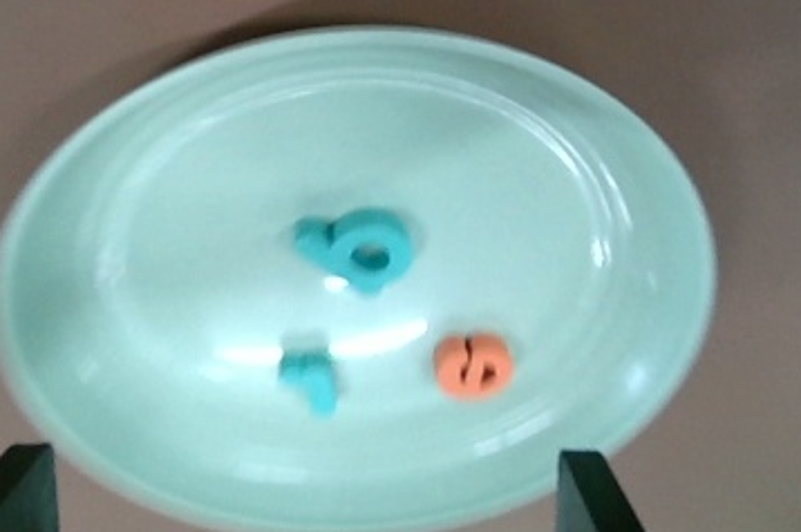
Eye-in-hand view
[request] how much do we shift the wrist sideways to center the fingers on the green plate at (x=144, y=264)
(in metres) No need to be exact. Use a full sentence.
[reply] To line the gripper up with the green plate at (x=144, y=264), it needs to move 0.05 m left.
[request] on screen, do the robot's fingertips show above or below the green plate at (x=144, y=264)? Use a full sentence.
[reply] In the picture, the robot's fingertips are below the green plate at (x=144, y=264).
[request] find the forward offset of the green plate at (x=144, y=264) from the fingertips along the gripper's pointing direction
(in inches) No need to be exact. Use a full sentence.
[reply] Moving straight along its axis, the tool tip reaches the level of the green plate at (x=144, y=264) after 4 in.
